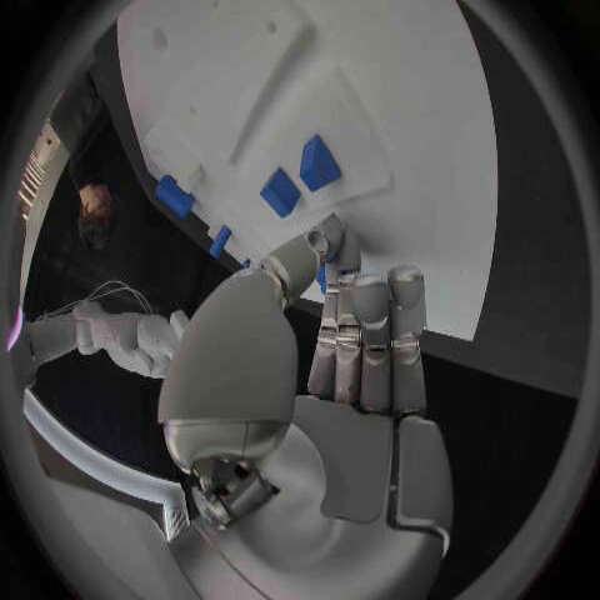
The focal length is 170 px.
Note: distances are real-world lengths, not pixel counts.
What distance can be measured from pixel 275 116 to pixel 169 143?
16.9 cm

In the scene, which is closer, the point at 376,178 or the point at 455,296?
the point at 376,178

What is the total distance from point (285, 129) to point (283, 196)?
1.35 inches

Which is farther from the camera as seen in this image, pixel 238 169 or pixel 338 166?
pixel 238 169

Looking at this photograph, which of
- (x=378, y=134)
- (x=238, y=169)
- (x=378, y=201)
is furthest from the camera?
(x=238, y=169)

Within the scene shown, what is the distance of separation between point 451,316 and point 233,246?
31.7cm

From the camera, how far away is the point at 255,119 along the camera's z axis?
0.267ft

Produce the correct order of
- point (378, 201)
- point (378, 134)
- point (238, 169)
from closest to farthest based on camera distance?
point (378, 134) → point (378, 201) → point (238, 169)

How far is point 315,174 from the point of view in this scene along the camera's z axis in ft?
0.234

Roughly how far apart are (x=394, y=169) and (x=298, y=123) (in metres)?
0.053

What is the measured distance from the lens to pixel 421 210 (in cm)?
7.9

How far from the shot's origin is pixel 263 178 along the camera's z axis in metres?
0.118

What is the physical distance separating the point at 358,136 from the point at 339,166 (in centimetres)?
1.9

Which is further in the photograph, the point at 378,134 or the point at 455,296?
the point at 455,296

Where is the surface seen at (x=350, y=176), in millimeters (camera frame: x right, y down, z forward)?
(26, -54, 82)

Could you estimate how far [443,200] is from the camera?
0.066 m

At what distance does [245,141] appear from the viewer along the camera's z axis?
10.2 centimetres

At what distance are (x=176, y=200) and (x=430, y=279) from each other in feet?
1.089

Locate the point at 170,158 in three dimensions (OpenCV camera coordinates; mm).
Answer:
(-178, -154, 159)

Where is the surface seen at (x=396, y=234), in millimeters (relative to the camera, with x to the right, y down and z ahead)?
(65, -37, 104)

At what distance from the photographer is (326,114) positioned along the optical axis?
0.197 feet

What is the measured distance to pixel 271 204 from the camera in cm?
10.6

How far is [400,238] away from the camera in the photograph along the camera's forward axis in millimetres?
105
